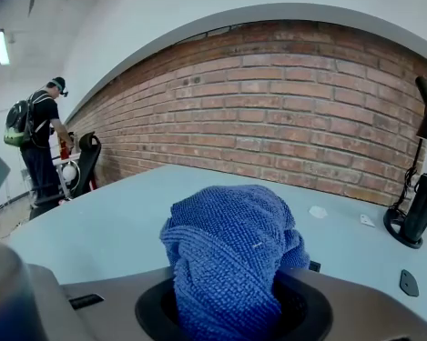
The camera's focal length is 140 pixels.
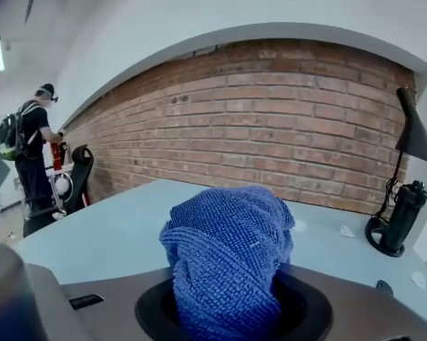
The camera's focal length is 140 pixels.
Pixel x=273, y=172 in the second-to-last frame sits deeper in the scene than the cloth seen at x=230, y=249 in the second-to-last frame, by 48 cm.
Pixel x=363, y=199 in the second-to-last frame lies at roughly 35 cm from the camera.
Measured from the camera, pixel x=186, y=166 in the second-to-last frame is 78 cm away.
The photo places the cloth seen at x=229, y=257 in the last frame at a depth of 6 cm.
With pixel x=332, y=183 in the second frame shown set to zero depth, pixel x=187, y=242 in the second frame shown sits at -35 cm.
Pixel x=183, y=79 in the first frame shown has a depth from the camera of 68 cm.
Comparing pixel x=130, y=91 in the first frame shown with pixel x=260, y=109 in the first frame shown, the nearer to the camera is pixel x=260, y=109 in the first frame shown.
